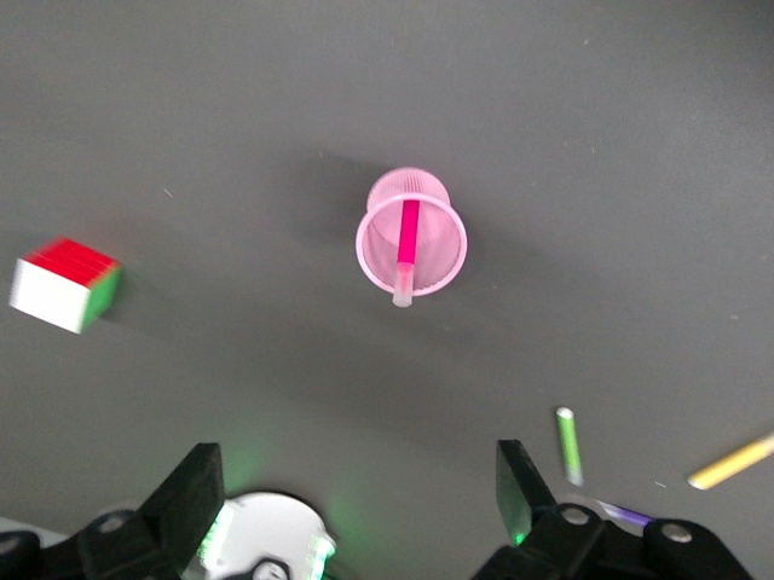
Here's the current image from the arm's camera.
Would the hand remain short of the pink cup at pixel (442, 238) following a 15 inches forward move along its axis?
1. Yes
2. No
2
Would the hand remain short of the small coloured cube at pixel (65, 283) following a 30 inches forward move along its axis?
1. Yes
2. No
2
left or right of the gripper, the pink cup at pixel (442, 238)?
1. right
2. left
1
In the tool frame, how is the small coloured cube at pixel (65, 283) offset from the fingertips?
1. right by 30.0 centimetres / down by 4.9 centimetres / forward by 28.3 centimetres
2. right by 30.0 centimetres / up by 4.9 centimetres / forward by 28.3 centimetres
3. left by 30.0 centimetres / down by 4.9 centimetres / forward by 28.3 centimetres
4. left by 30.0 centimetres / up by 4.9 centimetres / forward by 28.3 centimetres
4
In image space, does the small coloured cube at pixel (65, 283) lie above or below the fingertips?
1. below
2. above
2
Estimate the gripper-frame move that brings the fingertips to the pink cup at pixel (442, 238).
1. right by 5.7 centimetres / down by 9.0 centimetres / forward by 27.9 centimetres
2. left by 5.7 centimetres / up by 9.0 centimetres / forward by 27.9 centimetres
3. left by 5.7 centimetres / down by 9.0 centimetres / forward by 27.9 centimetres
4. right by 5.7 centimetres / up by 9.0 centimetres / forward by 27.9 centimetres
4
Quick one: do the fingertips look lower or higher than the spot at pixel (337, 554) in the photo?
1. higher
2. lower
1
